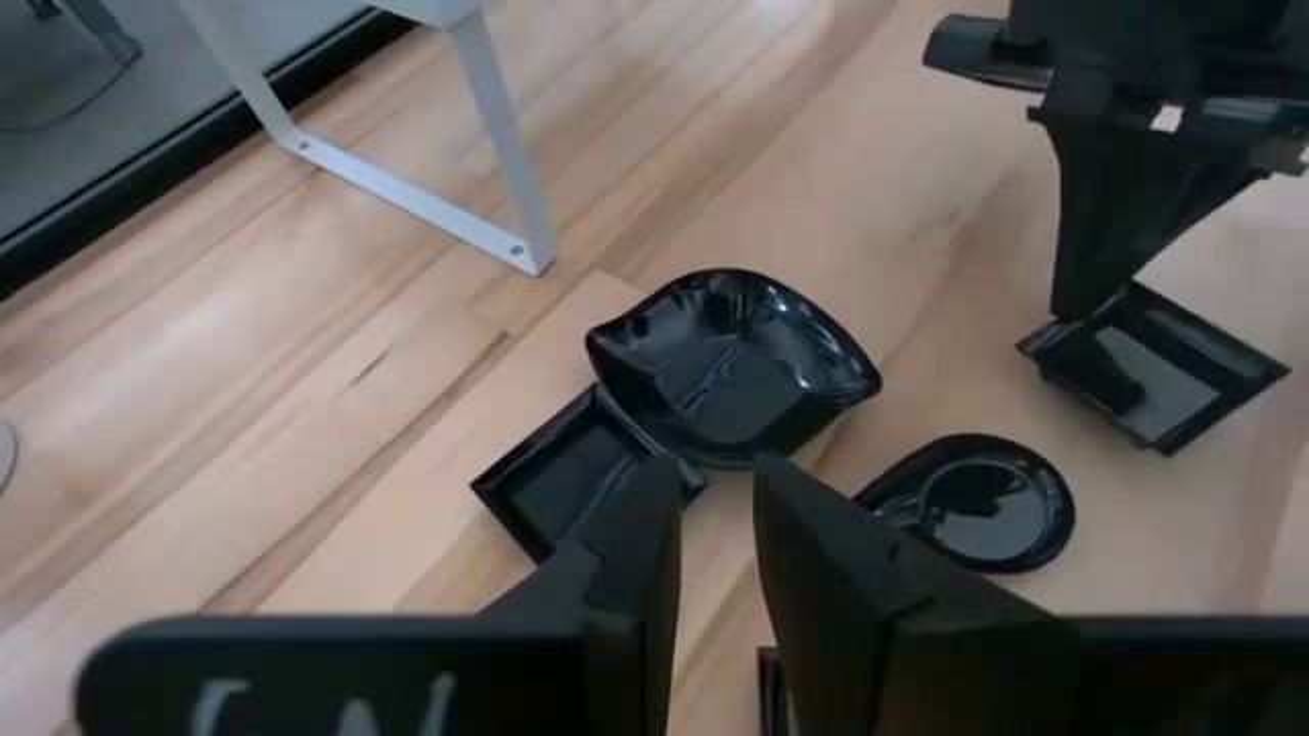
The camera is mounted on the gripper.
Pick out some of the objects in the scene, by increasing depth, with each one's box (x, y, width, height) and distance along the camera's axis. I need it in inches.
black teardrop-shaped dish: [855, 433, 221, 139], 9.0 in
black square plate: [1019, 282, 270, 174], 9.6 in
black square plate: [470, 384, 236, 178], 10.1 in
black teardrop-shaped dish: [585, 270, 297, 198], 10.2 in
white metal table leg: [176, 0, 378, 276], 12.1 in

